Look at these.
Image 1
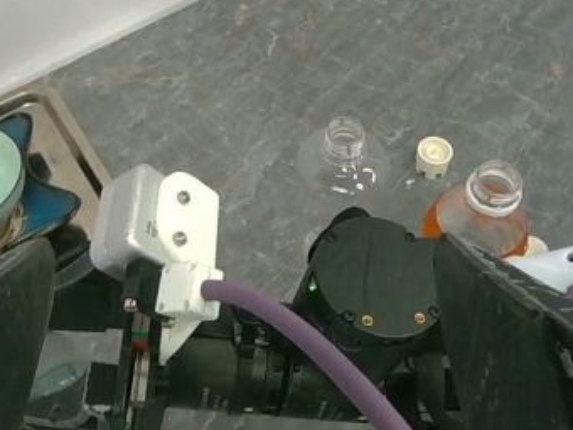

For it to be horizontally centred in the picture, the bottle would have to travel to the left.
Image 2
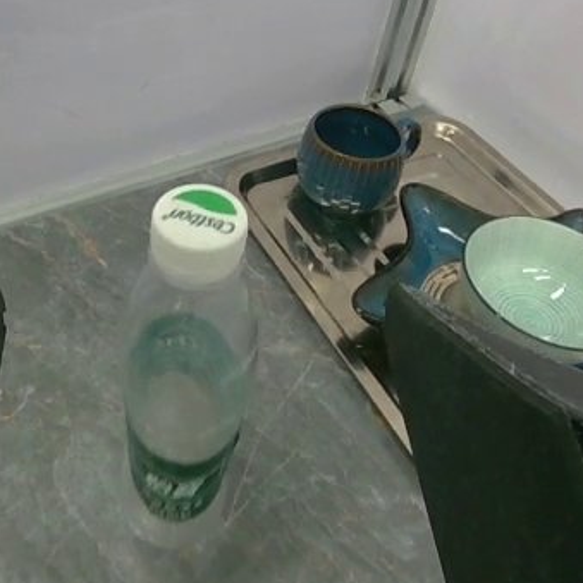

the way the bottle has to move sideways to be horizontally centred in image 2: right.
